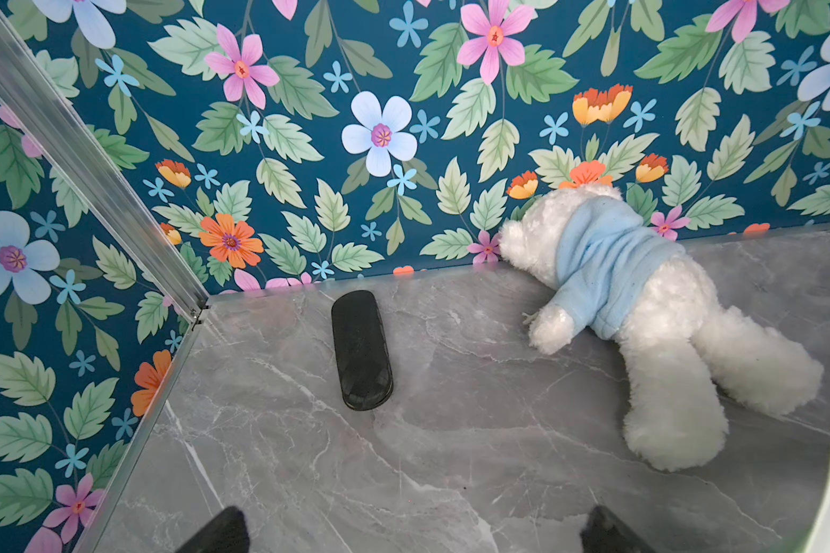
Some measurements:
Q: If the arm jogs its gripper a bit to the left in the camera image, does that move it away from or toward the plush bear?
A: away from
Q: Suppose the image is mirrored so that its top and bottom trade places. Is the light-blue sweater at column 610, row 254 then on the left or right side?
A: right
